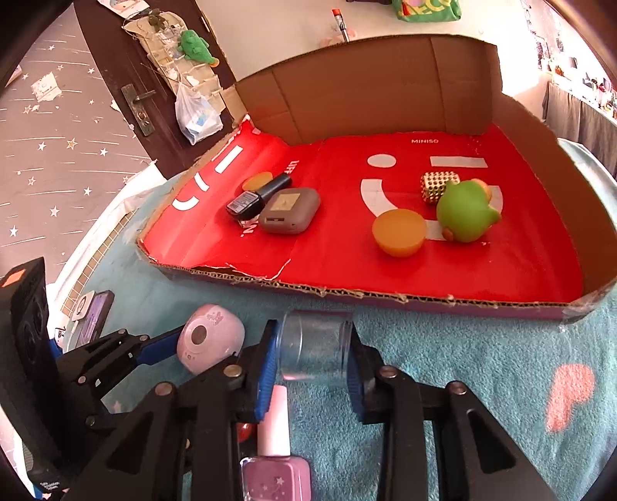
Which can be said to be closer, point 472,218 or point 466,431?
point 466,431

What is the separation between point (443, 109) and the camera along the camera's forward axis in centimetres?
20.9

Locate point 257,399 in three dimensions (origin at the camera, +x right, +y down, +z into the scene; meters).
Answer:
(-0.017, 0.043, 0.067)

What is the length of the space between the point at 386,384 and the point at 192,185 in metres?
0.276

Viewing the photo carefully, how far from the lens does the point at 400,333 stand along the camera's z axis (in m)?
0.126

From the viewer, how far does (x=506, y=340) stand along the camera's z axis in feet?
0.317

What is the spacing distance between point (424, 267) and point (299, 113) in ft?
0.918

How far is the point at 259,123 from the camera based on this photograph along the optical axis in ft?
1.034

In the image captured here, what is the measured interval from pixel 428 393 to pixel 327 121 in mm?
333

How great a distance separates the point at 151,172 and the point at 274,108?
2.098 feet

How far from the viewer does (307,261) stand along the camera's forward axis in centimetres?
17.7

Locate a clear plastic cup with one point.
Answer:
(314, 345)

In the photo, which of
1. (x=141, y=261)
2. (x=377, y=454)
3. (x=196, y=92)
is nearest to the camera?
(x=377, y=454)

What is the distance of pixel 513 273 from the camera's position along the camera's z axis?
0.370 feet

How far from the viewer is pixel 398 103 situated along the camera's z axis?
23.0 centimetres

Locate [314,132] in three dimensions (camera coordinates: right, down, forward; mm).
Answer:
(8, -199, 307)

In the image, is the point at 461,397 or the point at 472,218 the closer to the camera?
the point at 461,397

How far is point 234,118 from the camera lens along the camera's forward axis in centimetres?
28.4

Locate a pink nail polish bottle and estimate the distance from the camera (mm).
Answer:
(275, 442), 96 mm
